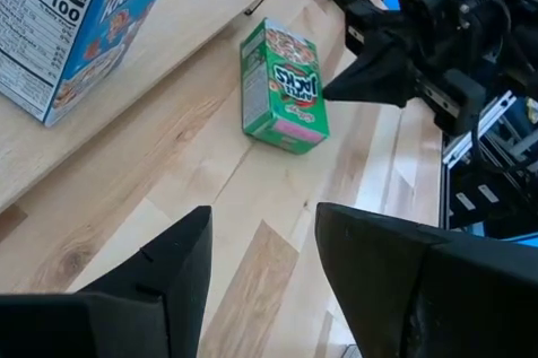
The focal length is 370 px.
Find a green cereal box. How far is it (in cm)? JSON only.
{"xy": [283, 105], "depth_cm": 32.3}
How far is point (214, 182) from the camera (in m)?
0.298
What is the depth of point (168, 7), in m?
0.292
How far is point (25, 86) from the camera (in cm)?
16.3
